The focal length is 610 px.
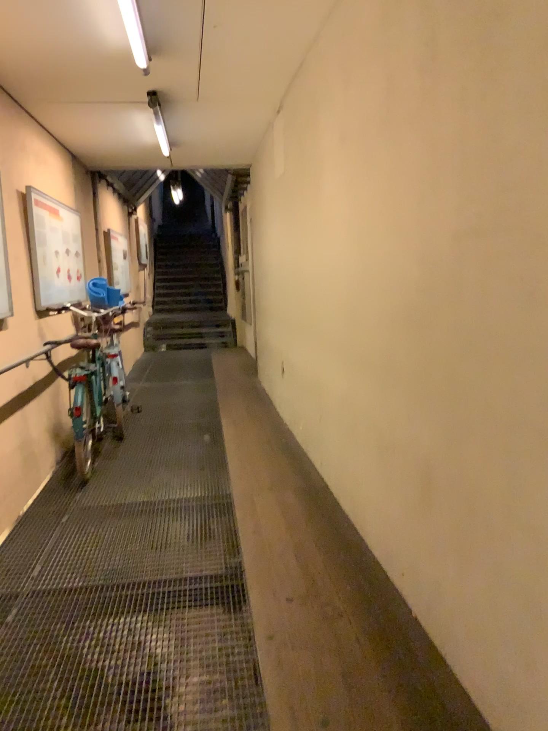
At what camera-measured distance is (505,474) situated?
155 cm

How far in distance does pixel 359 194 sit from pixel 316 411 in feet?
5.21

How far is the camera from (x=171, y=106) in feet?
14.3

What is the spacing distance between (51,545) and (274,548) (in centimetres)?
113

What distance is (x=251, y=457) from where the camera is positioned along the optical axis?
14.7 feet

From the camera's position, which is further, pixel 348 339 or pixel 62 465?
pixel 62 465

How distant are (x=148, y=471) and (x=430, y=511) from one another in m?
2.56

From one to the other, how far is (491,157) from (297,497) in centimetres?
249

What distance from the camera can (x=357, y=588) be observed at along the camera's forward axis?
2.52 meters

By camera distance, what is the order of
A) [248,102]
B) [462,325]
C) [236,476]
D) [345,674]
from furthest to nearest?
[248,102] → [236,476] → [345,674] → [462,325]

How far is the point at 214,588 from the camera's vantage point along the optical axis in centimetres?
256

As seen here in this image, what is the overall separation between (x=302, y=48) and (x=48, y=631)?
3.20 meters

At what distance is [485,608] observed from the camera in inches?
66.5

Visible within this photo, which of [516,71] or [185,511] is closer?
[516,71]

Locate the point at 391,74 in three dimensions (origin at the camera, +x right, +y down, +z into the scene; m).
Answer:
(0.44, -1.05, 2.24)

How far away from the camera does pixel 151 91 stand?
3992mm

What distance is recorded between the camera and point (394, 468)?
2.43 m

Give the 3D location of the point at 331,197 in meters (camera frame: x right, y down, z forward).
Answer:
(0.31, -0.86, 3.25)

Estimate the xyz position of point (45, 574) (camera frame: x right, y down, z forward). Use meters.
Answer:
(-1.03, 0.99, 2.76)

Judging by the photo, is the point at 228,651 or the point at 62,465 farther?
the point at 62,465

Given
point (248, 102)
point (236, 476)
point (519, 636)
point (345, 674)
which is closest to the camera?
point (519, 636)

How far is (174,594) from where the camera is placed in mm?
2533

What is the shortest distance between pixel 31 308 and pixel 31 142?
1.29 metres
